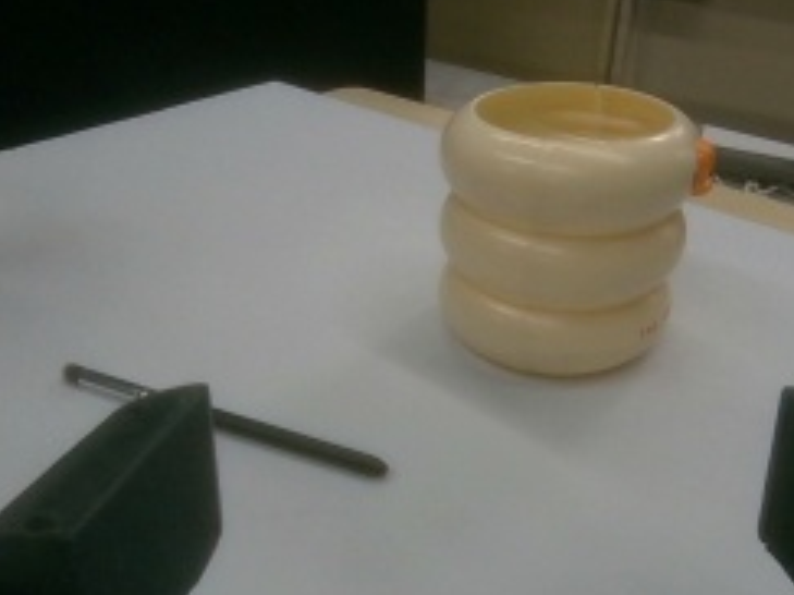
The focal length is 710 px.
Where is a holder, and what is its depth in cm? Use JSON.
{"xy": [566, 227], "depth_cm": 25.2}
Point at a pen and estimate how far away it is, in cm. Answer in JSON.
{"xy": [256, 426], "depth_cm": 26.8}
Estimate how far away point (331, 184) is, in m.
0.47
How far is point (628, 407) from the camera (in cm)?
28.5
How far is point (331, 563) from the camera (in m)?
0.22
